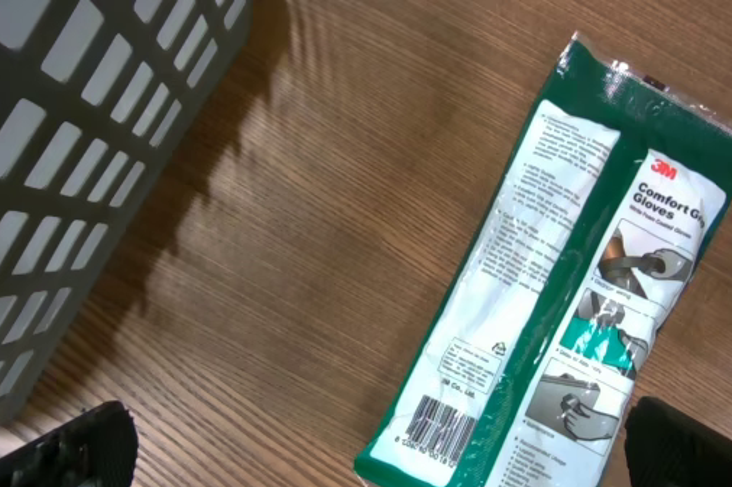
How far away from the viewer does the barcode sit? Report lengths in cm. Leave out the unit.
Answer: 26.8
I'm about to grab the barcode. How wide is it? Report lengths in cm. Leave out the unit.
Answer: 3.5
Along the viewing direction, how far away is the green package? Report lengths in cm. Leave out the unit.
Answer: 27.0
